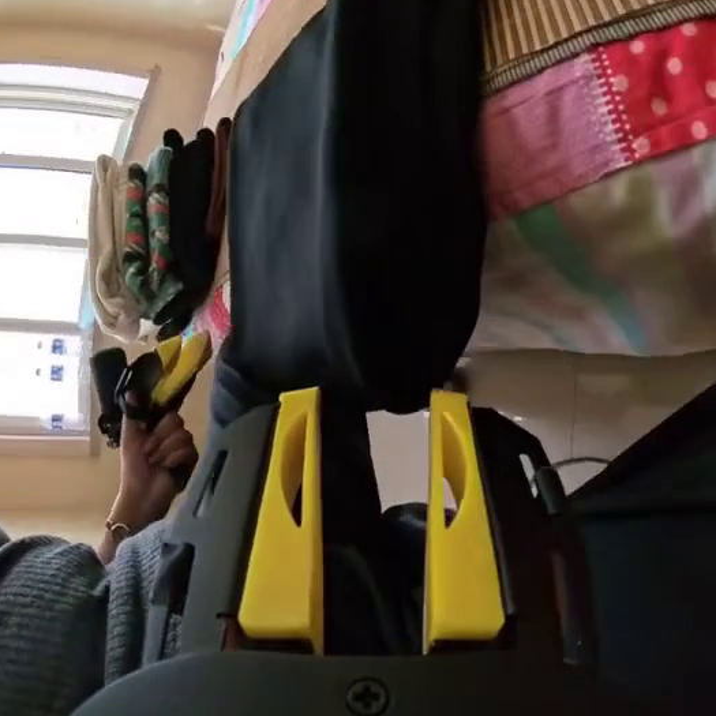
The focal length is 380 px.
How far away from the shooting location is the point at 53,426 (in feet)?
4.301

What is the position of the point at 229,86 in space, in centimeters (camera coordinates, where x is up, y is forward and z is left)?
(73.0, 85.3, 33.7)

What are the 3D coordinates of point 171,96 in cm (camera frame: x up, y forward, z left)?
(127.1, 147.6, 88.1)

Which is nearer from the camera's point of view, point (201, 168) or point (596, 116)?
point (596, 116)

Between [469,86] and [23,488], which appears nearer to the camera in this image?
[469,86]

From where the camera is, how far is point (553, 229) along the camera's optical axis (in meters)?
0.180

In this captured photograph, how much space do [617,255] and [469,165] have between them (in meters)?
0.090

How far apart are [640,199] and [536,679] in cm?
18.4

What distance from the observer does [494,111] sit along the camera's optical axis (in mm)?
165

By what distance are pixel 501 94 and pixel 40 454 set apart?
72.50 inches

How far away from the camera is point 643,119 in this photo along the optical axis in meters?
0.113

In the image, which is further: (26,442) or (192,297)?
(26,442)

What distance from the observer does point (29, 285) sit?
1.333m

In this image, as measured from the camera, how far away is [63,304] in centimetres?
141.5

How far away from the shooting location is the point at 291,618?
0.056 meters

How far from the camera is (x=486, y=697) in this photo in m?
0.038

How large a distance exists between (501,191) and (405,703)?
21.0 centimetres

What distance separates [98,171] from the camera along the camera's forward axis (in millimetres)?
615

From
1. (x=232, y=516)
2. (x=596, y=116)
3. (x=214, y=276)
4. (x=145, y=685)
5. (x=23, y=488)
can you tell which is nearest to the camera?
(x=145, y=685)

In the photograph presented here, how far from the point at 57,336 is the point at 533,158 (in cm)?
182.2

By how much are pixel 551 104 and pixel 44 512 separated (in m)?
1.936

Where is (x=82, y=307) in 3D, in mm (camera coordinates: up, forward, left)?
(252, 1438, 1217)

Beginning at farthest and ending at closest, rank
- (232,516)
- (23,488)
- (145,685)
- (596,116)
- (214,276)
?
(23,488) > (214,276) > (596,116) > (232,516) > (145,685)
